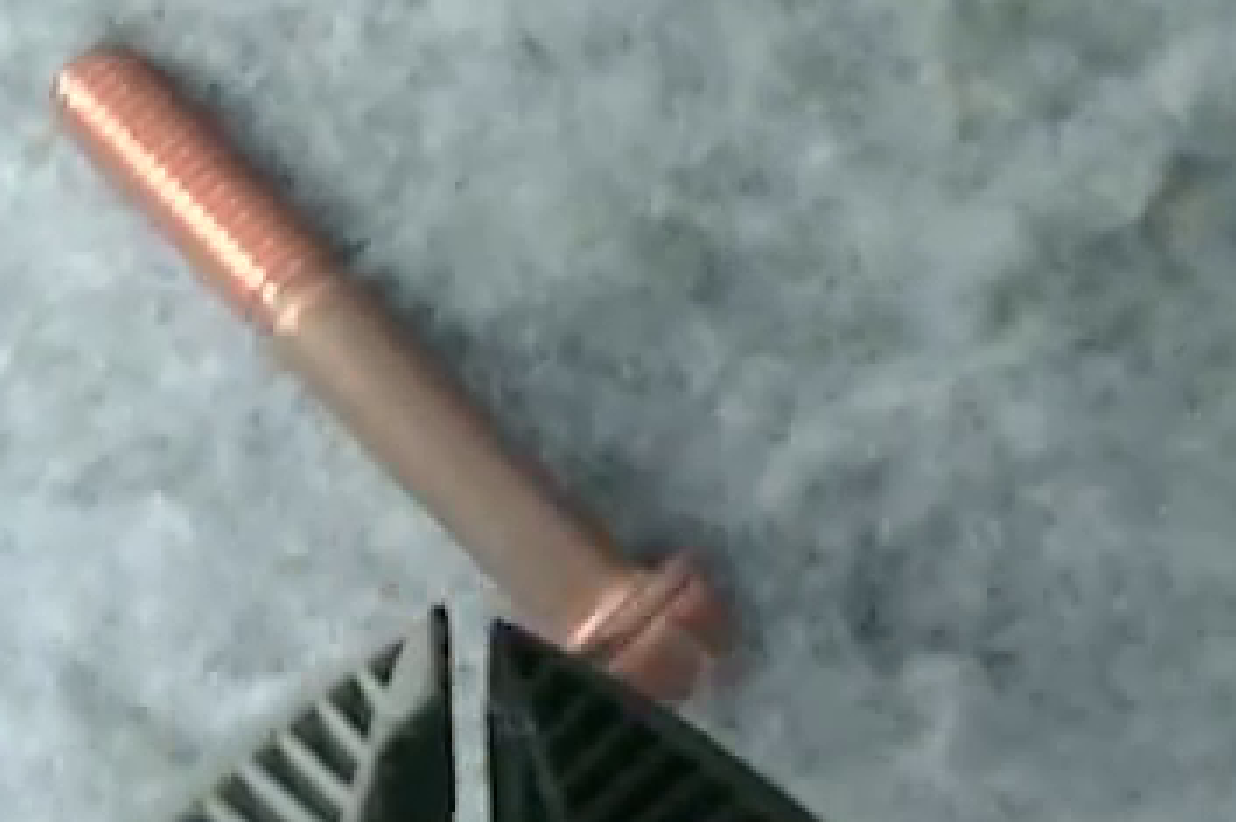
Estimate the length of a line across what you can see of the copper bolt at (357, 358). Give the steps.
Real span ≈ 8.7 cm
Opposite edges: (58, 80), (703, 680)
Apparent span = √((703 - 58)² + (680 - 80)²) = 881 px
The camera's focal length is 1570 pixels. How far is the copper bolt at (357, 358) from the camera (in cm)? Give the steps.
Depth = focal length × real span / apparent span = 1570 × 8.7 / 881 = 15.5 cm
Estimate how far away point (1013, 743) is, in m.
0.15
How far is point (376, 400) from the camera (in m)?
0.15
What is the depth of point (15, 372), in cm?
16.9
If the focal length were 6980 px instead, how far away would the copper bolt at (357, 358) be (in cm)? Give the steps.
Depth = focal length × real span / apparent span = 6980 × 8.7 / 881 = 68.9 cm
